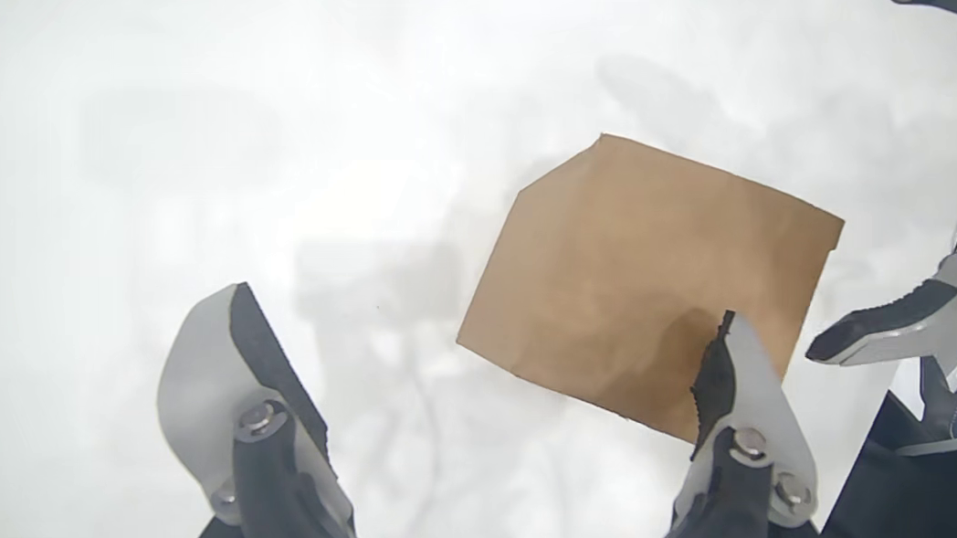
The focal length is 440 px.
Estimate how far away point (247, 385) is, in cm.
7.8
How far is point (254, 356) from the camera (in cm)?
8.5
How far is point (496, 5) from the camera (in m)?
0.208
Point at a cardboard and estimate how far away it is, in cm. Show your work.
Pixel: (619, 262)
Edges: (600, 406), (697, 163)
Size in pixels = √((697 - 600)² + (406 - 163)²) = 262 px
Actual size ≈ 7.7 cm
Depth = focal length · actual size / size in pixels = 440 · 7.7 / 262 = 12.9 cm
